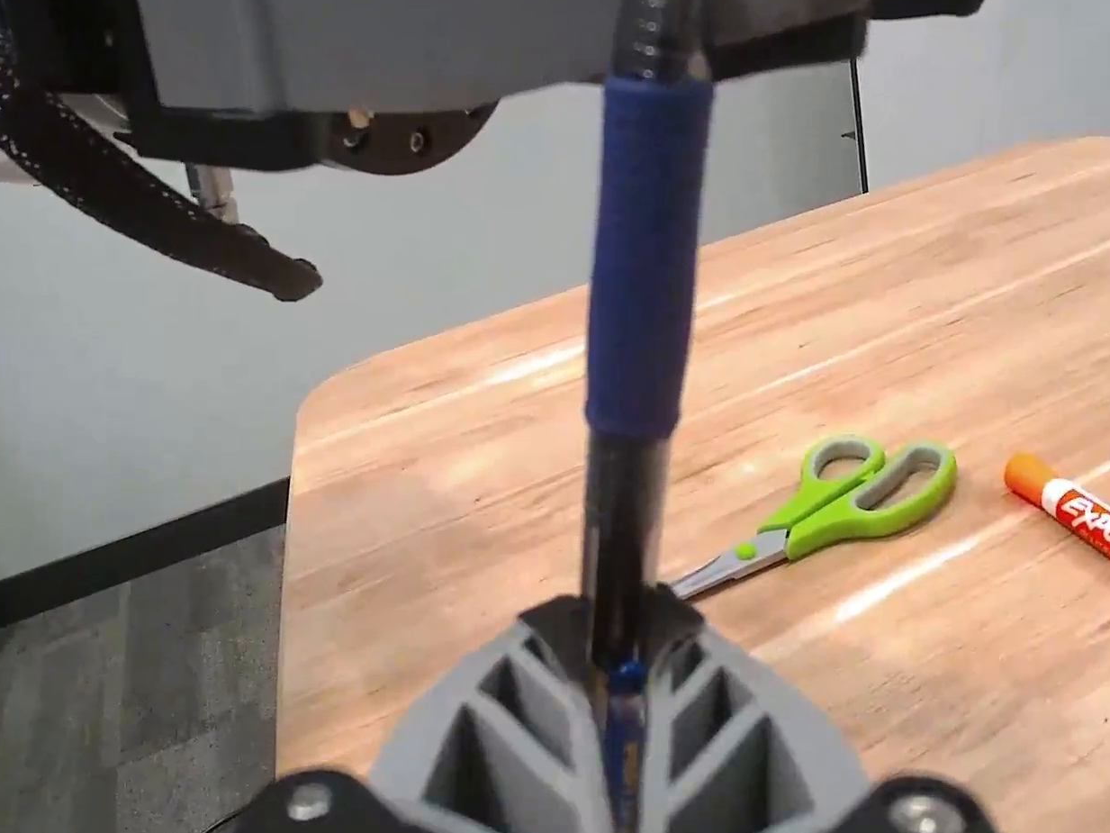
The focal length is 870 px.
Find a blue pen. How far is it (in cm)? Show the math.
Location: (661, 75)
Endpoints: (587, 367), (682, 375)
Size in pixels = sqrt((682 - 587)**2 + (375 - 367)**2) = 95 px
Real size ~ 1.0 cm
Depth = focal length * real size / size in pixels = 870 * 1.0 / 95 = 9.2 cm
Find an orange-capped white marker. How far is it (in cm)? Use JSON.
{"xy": [1085, 515], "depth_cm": 34.9}
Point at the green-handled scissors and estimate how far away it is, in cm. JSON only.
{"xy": [884, 496], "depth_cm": 41.2}
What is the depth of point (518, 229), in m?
2.048
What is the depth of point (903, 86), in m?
2.089
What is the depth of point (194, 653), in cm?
164.0
